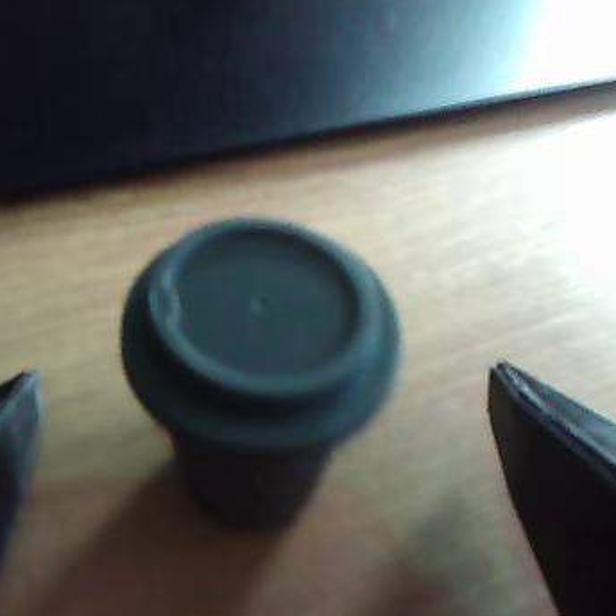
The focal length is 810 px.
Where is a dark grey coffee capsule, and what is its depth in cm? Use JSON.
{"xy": [260, 328], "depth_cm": 10.2}
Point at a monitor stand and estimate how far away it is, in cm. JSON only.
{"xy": [169, 9], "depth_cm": 21.9}
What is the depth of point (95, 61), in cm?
20.2
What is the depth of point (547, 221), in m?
0.175
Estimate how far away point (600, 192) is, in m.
0.182
